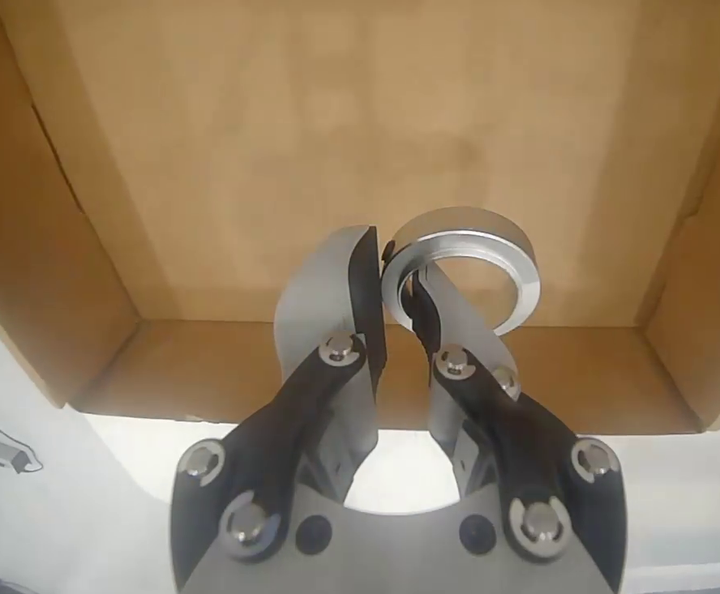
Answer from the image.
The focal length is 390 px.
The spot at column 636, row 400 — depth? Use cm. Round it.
It's roughly 17 centimeters from the lens.
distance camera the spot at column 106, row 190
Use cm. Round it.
Its depth is about 21 centimeters.
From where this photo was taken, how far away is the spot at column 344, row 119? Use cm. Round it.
Roughly 17 centimeters from the viewpoint.
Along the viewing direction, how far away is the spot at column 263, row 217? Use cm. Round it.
The camera is 21 centimeters from the spot at column 263, row 217.
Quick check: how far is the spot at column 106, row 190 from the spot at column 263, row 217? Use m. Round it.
About 0.08 meters.
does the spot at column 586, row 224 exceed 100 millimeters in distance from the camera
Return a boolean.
true
